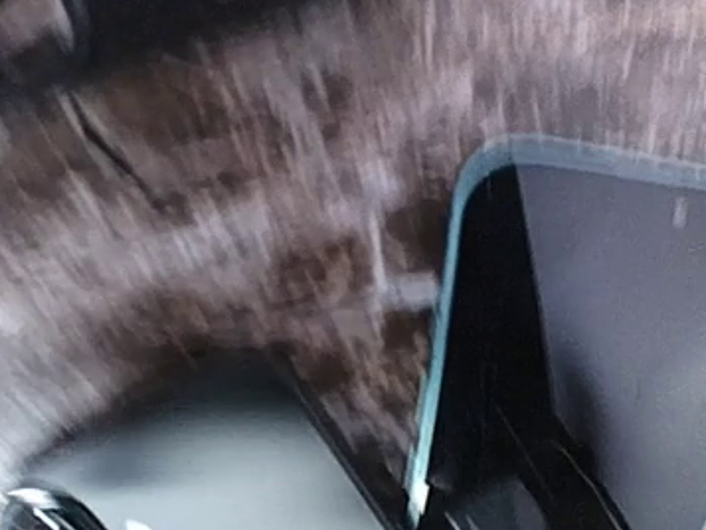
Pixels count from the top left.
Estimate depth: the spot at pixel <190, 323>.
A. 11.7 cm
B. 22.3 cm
A.
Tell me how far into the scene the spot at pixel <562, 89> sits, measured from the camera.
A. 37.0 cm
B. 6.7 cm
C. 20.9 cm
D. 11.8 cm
D.
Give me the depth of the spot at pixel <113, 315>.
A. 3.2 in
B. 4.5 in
B.
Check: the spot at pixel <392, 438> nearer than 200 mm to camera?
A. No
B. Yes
B.
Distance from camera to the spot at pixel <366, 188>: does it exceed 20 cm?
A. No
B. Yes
A.
